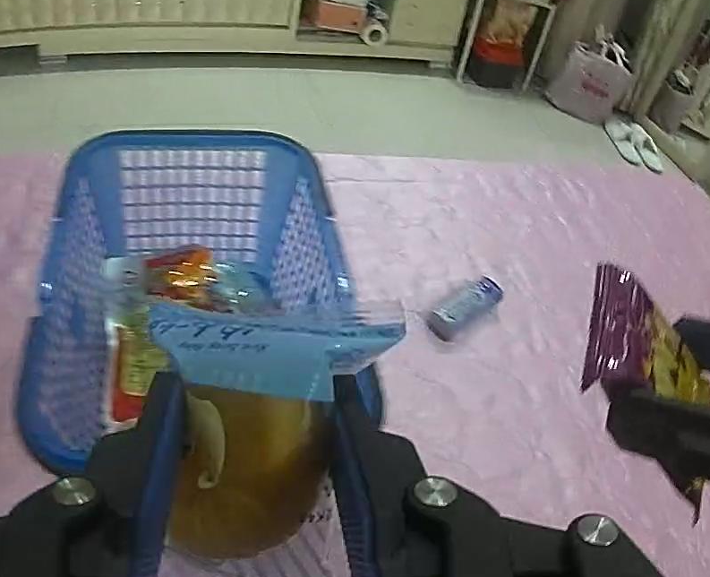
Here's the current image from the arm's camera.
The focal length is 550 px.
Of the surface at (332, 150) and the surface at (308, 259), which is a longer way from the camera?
Given the surface at (332, 150) and the surface at (308, 259), the farther one from the lens is the surface at (332, 150).
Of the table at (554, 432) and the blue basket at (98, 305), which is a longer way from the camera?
Given the table at (554, 432) and the blue basket at (98, 305), the farther one from the lens is the table.
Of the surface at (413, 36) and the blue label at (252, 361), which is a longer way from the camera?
Given the surface at (413, 36) and the blue label at (252, 361), the farther one from the lens is the surface at (413, 36).
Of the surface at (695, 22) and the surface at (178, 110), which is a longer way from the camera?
Given the surface at (695, 22) and the surface at (178, 110), the farther one from the lens is the surface at (695, 22).
